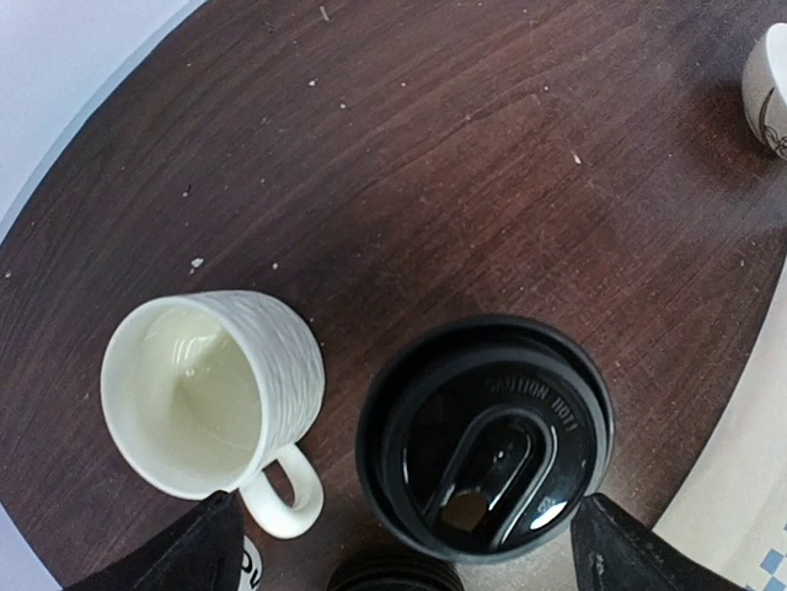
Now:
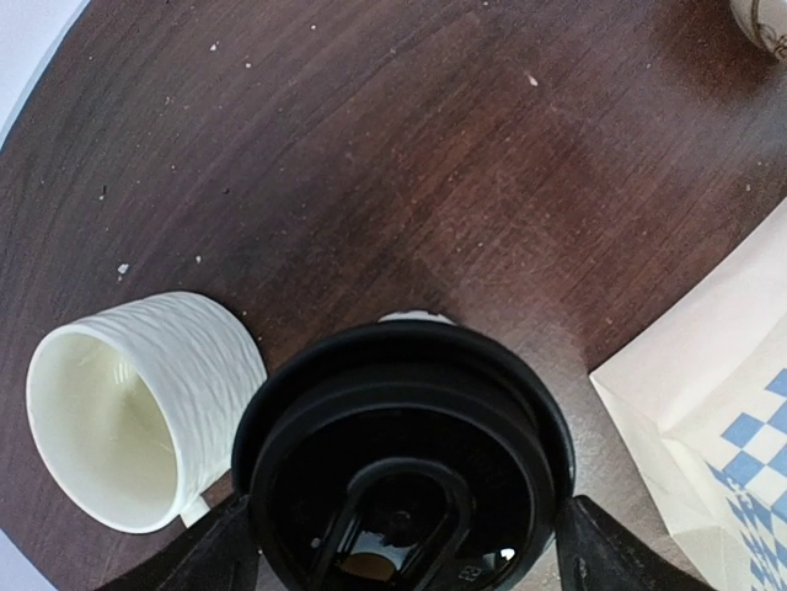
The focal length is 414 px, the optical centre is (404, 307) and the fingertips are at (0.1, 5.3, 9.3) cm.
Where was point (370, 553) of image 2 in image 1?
[468, 495]
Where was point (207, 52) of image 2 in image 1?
[305, 86]
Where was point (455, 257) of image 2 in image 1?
[500, 297]
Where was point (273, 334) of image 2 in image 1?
[335, 341]
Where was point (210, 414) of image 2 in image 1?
[289, 396]
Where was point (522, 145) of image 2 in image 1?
[563, 211]
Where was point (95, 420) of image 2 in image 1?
[151, 393]
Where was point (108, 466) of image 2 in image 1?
[163, 436]
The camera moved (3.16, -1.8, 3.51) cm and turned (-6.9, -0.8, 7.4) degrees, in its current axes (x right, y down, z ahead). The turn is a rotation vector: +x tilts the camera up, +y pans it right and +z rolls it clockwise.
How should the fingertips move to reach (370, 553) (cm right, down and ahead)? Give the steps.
In image 1: (468, 495)
Lens distortion: too large to triangulate
Depth by eye ≈ 9.1 cm
Right of the camera ≈ -0.8 cm
Down from the camera ≈ 6.2 cm
From the fingertips = (right, down, depth) − fingertips = (-0.8, 6.2, 9.1) − (0.1, 5.3, 9.3) = (-0.9, 0.9, -0.2) cm
If I closed now, would that point be between the fingertips? yes
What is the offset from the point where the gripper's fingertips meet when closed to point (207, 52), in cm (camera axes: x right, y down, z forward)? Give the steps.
In image 1: (305, 86)
Lens distortion: too large to triangulate
Depth by eye ≈ 18.8 cm
Right of the camera ≈ -11.3 cm
Down from the camera ≈ -14.6 cm
From the fingertips = (right, down, depth) − fingertips = (-11.3, -14.6, 18.8) − (0.1, 5.3, 9.3) = (-11.4, -19.9, 9.5) cm
If I closed now, would that point be between the fingertips? no
